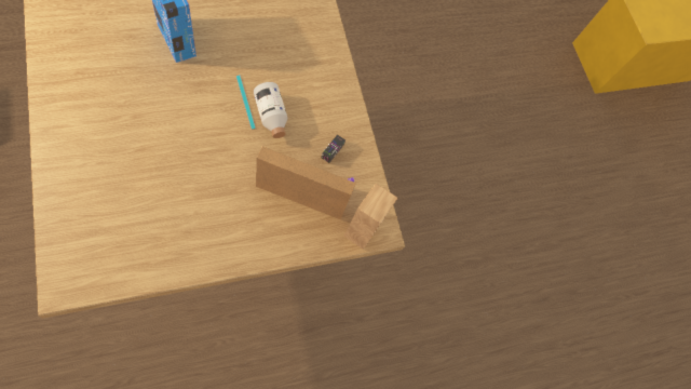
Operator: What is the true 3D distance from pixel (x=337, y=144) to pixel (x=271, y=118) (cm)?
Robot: 16
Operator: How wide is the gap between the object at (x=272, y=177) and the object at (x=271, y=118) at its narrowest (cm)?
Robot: 9
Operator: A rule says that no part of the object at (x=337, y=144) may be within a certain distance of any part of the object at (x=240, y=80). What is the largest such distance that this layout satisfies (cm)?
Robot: 17
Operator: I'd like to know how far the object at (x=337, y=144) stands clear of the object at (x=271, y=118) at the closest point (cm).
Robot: 9
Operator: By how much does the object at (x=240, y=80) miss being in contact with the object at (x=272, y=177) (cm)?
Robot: 12
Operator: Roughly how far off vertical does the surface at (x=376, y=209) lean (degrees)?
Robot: 90
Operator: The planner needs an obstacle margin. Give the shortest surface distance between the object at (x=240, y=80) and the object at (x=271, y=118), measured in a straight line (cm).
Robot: 2
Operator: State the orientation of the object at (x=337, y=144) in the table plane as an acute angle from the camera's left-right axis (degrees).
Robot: 56
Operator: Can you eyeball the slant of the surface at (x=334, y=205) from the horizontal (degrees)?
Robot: 90
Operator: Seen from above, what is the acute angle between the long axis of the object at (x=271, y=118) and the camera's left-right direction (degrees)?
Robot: 73
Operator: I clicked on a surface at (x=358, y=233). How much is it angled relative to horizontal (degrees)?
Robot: 90
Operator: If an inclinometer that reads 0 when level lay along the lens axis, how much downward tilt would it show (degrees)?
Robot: 66
